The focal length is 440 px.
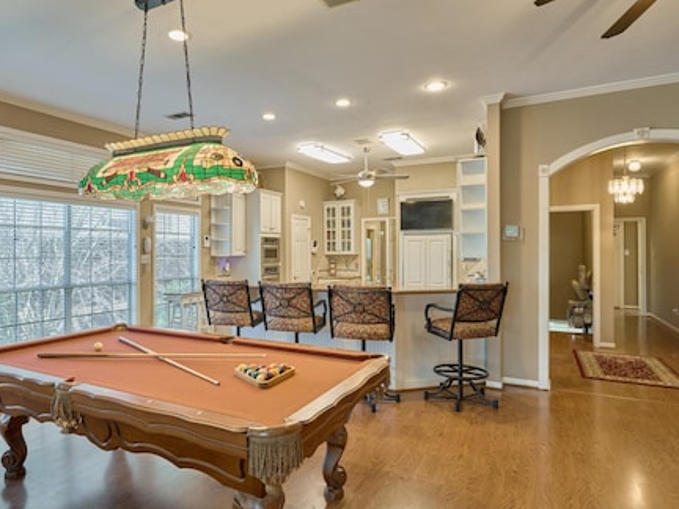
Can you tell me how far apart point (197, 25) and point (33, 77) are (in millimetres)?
1930

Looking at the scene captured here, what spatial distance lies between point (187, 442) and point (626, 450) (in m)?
3.14

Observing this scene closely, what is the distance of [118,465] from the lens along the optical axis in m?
2.81

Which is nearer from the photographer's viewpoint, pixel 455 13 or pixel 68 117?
pixel 455 13

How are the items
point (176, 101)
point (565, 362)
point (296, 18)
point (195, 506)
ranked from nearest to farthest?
point (195, 506) → point (296, 18) → point (176, 101) → point (565, 362)

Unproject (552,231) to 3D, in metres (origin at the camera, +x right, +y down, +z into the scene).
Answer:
(4.36, -0.48, 9.56)

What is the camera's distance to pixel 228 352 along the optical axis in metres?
2.77

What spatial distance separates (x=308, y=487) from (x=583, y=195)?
241 inches

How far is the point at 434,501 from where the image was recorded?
2576mm

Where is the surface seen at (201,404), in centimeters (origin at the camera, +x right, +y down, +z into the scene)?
(-60, 65, 185)

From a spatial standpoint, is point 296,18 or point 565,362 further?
point 565,362

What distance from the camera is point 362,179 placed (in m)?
6.04

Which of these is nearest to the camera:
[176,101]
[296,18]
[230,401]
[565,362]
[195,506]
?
[230,401]

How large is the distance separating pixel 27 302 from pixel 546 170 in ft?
18.4

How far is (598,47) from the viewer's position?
362cm

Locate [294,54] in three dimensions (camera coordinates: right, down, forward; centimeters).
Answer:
(-37, -161, 347)

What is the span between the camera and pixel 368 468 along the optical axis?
2920 mm

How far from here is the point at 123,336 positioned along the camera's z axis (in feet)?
10.4

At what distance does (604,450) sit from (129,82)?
16.2 ft

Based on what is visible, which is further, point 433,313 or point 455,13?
point 433,313

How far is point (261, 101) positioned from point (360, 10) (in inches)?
75.9

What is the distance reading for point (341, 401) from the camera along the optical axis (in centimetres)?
196

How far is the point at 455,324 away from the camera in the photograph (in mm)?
3988
